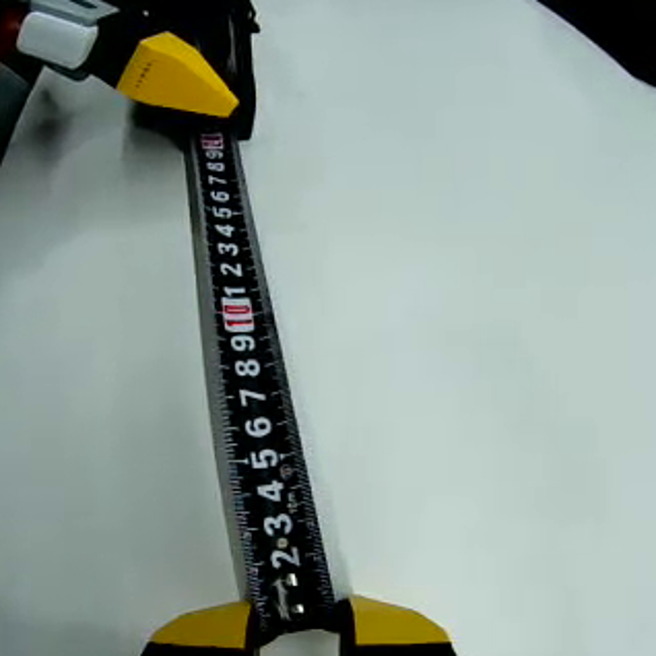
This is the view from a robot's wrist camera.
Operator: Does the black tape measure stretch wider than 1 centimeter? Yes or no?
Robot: yes
